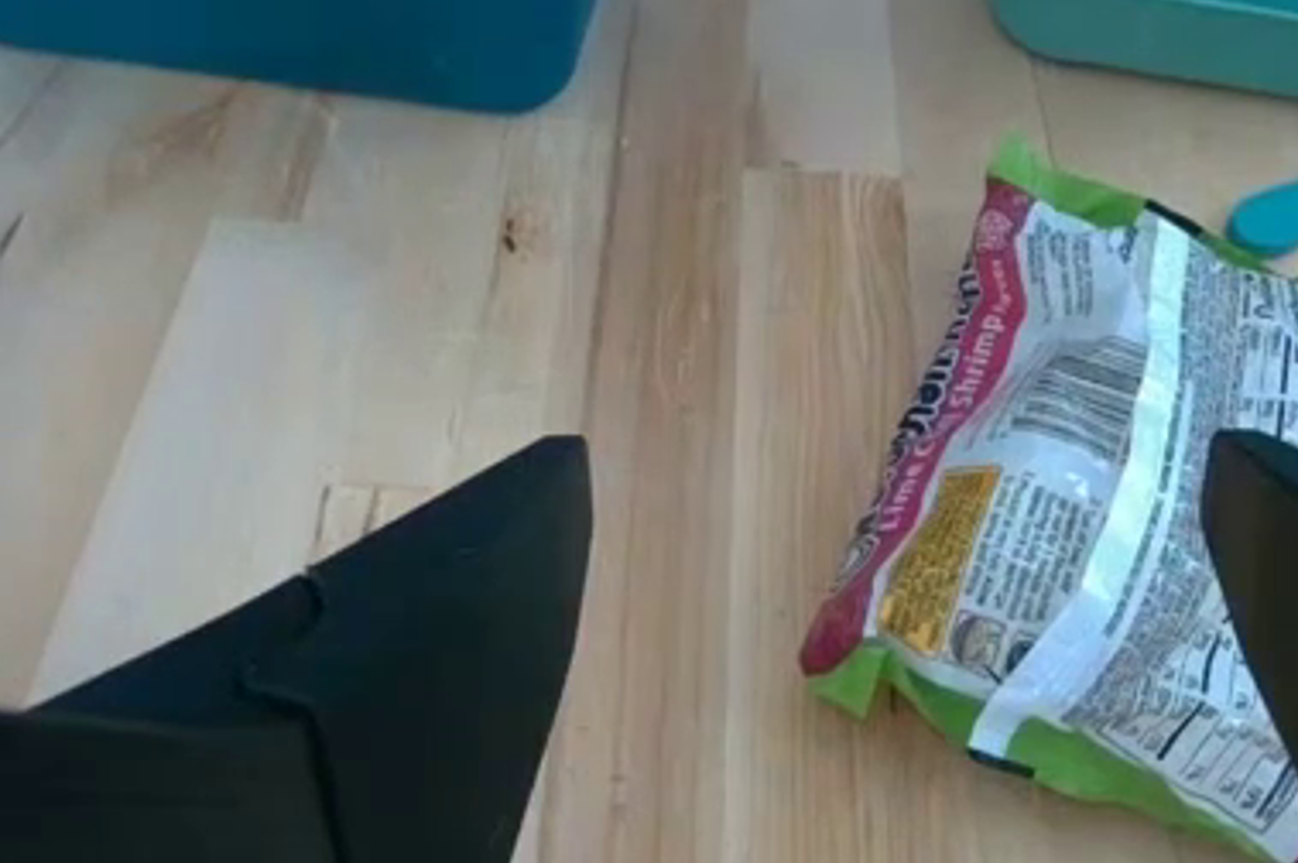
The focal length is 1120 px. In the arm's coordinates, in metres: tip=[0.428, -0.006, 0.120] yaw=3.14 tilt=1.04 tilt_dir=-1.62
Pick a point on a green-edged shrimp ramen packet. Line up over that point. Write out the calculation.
Green-edged shrimp ramen packet: pixel (1135, 498)
Spot straight below the gripper: (815, 823)
Gap right in the image ~ 0.055 m
Gap up in the image ~ 0.046 m
Image right, in the arm's axes = (cos(yaw), sin(yaw)) = (cos(3.14), sin(3.14)) = (-1.000, 0.002)
Image up, in the arm's axes = (-sin(yaw), cos(yaw)) = (-0.002, -1.000)
Move = gap right * image right + gap up * image up = 0.055 * (-1.000, 0.002) + 0.046 * (-0.002, -1.000) = (-0.055, -0.046) m
Goal = tip + move = (0.428, -0.006) + (-0.055, -0.046) = (0.373, -0.052) m
Length of the move = sqrt((-0.055)**2 + (-0.046)**2) = 0.072 m
Already lined up (within 0.02 m)? 0.072 >= 0.02, so no
